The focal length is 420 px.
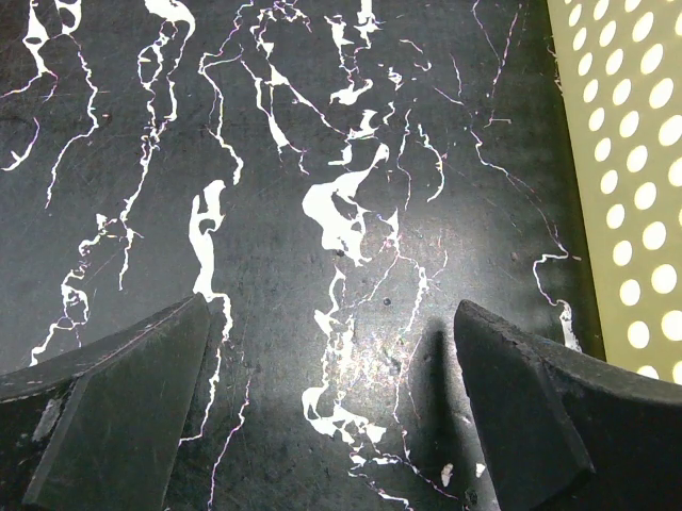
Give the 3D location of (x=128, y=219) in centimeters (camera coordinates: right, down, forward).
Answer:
(-8.2, -1.5, 16.5)

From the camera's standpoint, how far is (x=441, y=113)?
0.637 ft

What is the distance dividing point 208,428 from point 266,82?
0.490 ft

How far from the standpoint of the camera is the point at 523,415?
0.094m

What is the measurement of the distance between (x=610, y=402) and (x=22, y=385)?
0.323ft

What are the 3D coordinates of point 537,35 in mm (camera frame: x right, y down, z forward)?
(107, -117, 216)

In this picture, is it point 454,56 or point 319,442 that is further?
point 454,56

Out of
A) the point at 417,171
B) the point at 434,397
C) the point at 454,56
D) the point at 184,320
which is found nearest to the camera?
the point at 184,320

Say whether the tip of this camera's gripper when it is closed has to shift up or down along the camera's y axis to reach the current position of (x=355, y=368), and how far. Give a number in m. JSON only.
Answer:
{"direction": "down", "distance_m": 0.021}

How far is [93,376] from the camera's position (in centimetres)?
8.1

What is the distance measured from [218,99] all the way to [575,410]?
0.179m

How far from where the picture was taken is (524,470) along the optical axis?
93 mm

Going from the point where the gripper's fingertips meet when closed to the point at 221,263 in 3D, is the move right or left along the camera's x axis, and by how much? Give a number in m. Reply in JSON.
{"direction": "left", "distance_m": 0.042}

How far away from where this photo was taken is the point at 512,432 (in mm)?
100

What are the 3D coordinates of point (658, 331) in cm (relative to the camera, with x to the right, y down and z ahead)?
(10.4, 2.4, 13.2)

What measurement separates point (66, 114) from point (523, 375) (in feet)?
0.666

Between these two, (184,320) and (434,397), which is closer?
(184,320)

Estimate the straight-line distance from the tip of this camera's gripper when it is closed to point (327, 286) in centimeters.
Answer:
1.4

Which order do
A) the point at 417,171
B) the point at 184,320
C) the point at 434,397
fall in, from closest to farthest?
1. the point at 184,320
2. the point at 434,397
3. the point at 417,171

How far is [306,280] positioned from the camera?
162 millimetres

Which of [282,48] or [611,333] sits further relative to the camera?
[282,48]

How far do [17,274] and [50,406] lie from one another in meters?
0.114

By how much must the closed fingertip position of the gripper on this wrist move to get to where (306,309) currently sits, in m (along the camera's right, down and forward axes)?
(-0.008, 0.000, 0.008)

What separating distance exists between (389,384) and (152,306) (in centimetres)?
9.1

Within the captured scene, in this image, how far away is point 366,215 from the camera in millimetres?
173

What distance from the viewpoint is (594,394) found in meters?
0.069

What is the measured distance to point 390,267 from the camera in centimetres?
16.6
